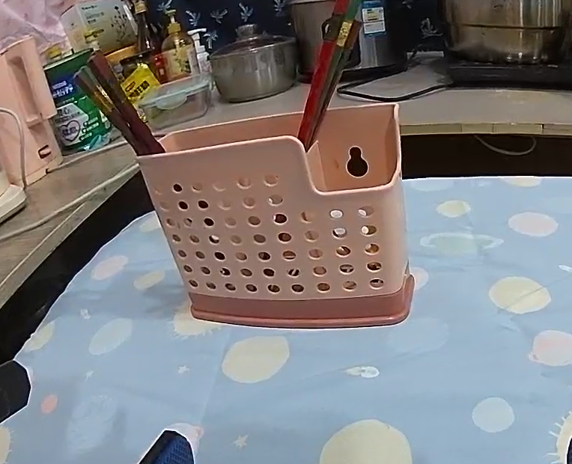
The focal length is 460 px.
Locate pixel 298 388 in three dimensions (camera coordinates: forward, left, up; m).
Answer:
(0.289, -0.006, -0.100)

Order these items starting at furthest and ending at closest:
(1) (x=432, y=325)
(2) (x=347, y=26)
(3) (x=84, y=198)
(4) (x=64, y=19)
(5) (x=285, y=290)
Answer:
(4) (x=64, y=19)
(3) (x=84, y=198)
(5) (x=285, y=290)
(1) (x=432, y=325)
(2) (x=347, y=26)

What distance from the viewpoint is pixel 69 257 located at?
0.571 m

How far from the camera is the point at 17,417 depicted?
329 millimetres

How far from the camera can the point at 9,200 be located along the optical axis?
1.909ft

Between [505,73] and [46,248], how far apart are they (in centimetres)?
75.3

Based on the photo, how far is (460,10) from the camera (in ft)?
2.411

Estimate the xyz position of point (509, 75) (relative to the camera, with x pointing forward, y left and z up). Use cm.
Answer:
(72.4, -37.7, 29.3)

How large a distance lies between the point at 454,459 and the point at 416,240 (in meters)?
0.230

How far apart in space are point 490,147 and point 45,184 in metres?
0.713

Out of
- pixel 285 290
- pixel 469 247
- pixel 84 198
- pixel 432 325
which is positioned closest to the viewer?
pixel 432 325

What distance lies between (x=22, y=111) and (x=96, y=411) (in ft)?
1.941

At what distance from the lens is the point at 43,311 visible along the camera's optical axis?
512 millimetres

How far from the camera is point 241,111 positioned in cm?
87.3

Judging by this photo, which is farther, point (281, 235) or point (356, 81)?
point (356, 81)

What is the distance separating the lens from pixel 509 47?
2.338ft

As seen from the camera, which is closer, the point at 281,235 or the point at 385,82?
the point at 281,235

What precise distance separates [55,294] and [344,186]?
0.412 m

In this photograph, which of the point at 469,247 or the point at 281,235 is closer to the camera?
the point at 281,235

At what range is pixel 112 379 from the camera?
0.342m

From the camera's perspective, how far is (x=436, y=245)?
1.304 feet

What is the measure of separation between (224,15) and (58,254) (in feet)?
3.033

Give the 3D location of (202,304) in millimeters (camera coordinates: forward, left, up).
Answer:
(381, 71, -58)
